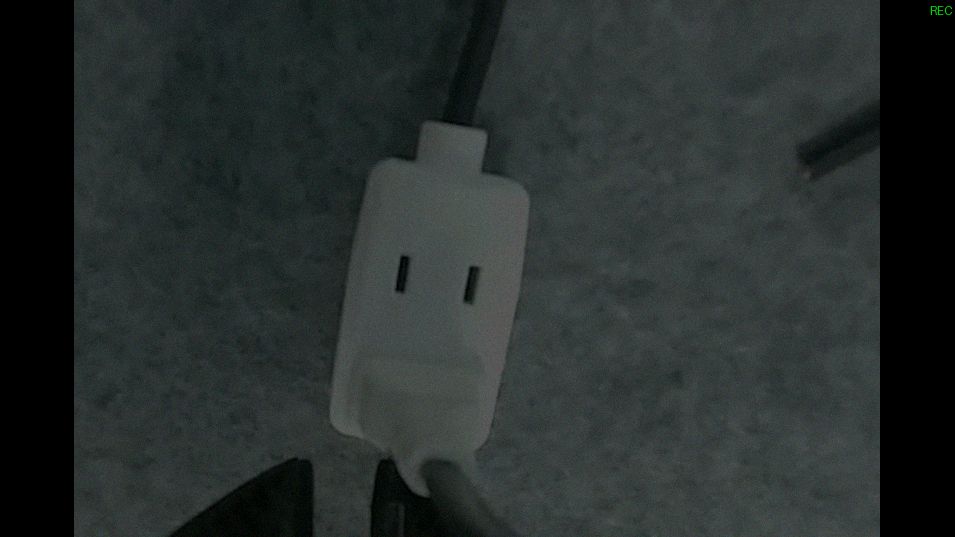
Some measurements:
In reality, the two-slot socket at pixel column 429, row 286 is 2.9 centimeters wide.
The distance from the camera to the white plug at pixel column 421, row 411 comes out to 11.5 centimeters.
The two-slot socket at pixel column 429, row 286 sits 12.8 centimeters from the camera.
